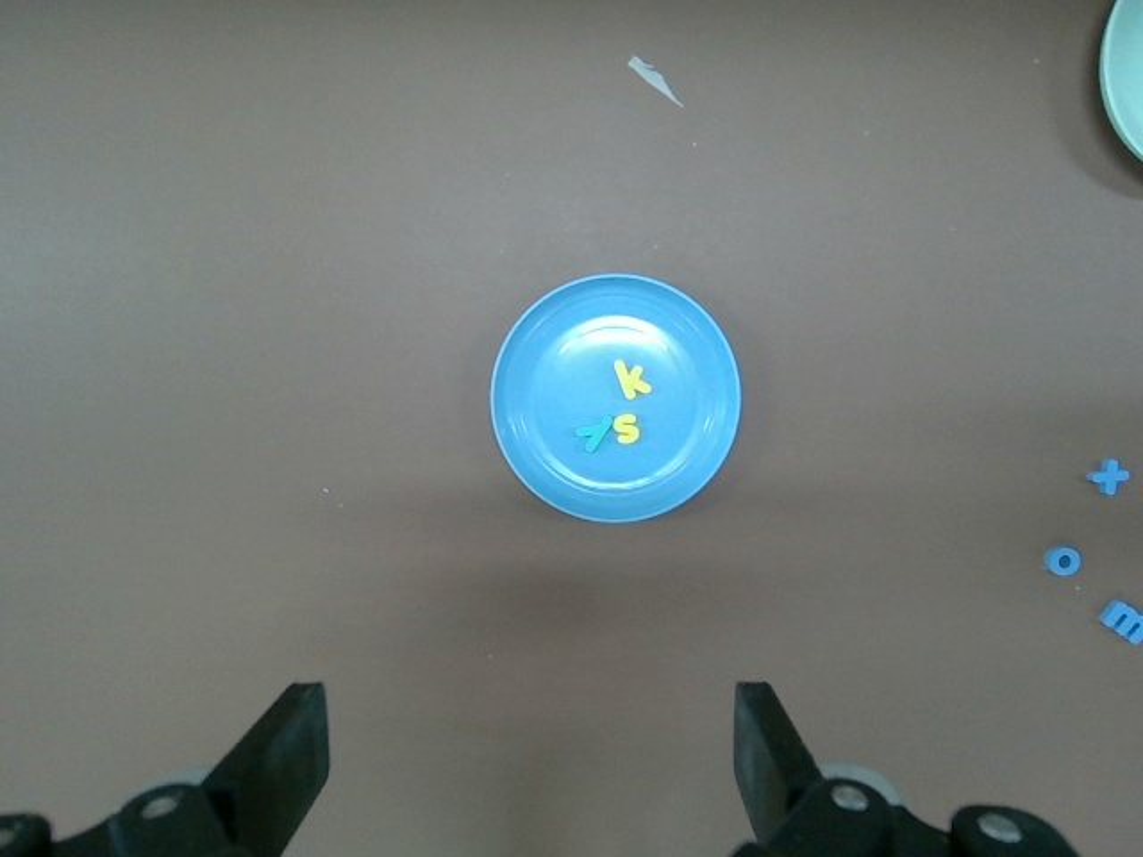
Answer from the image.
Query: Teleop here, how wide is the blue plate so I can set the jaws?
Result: 19.9 cm
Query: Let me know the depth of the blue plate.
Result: 56.9 cm
